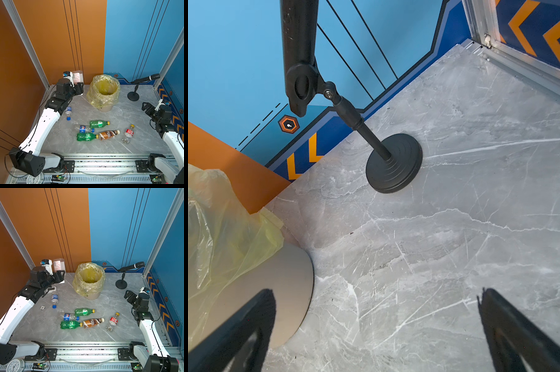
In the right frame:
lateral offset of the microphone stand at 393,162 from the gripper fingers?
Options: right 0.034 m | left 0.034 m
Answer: right 0.034 m
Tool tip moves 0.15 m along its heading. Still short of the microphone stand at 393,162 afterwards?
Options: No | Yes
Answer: Yes
